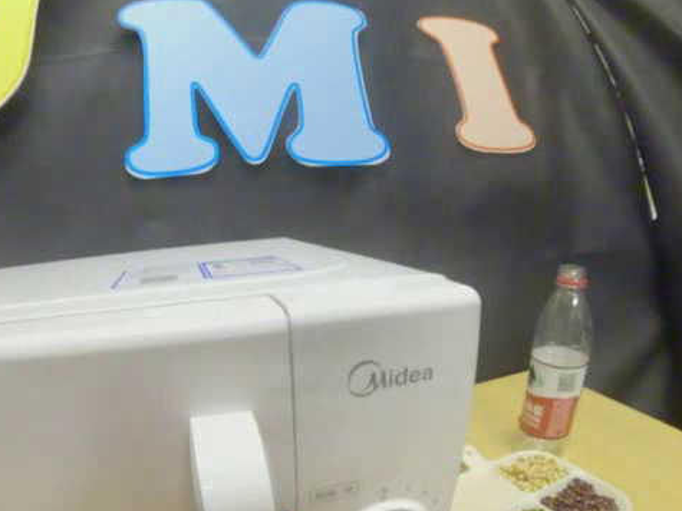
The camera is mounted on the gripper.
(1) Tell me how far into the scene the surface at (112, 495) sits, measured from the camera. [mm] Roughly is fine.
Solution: I'd say 122 millimetres.
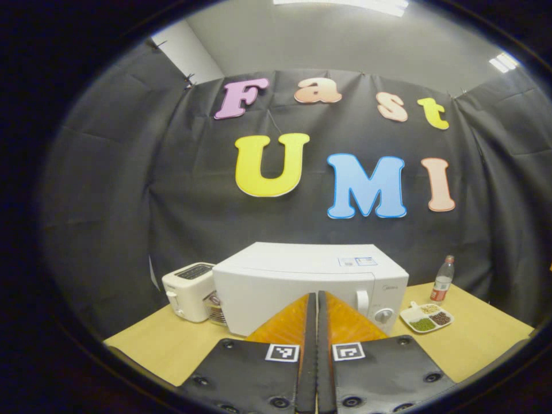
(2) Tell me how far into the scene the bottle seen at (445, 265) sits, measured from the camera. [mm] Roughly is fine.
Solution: I'd say 391 millimetres.
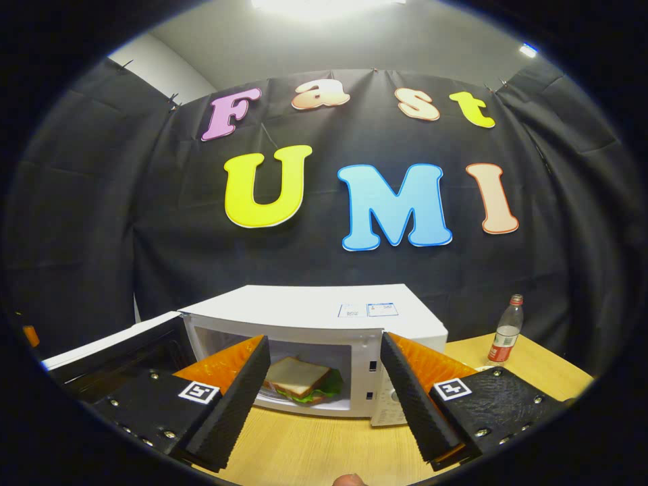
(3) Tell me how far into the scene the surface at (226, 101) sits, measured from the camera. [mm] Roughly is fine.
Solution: I'd say 752 millimetres.
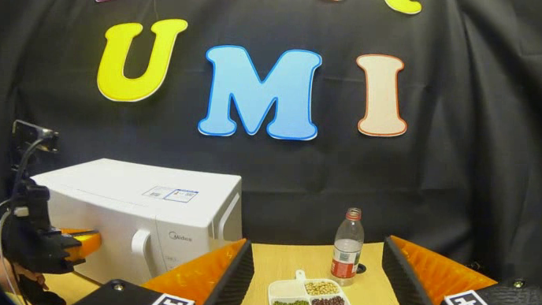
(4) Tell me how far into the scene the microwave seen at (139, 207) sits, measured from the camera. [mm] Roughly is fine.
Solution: I'd say 347 millimetres.
